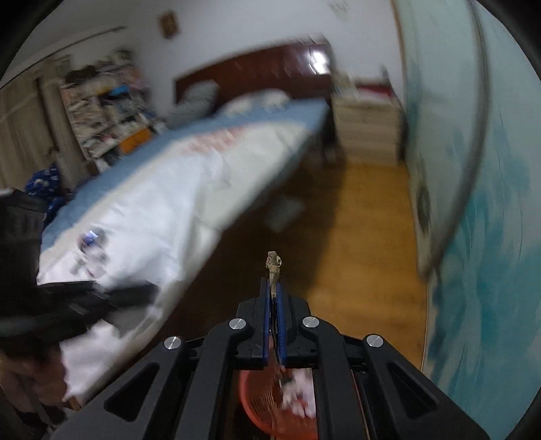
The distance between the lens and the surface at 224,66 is 1.56 m.
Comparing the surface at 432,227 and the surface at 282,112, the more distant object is the surface at 282,112.
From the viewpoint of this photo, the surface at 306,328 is 0.08 m away.
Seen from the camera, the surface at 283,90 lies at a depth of 1.49 m.
